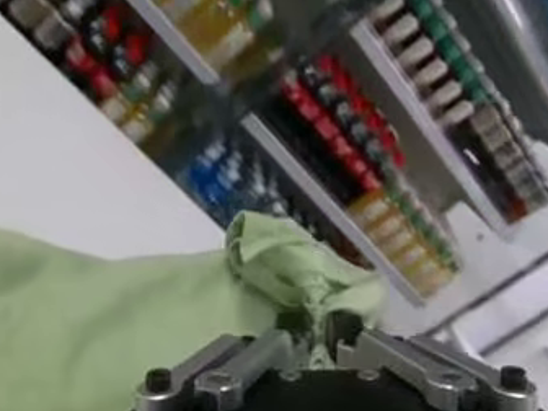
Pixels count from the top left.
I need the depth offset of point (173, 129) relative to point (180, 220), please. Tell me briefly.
0.81 m behind.

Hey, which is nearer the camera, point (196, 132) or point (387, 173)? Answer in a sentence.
Point (196, 132) sits closer.

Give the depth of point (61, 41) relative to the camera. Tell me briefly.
About 1.24 m from the camera.

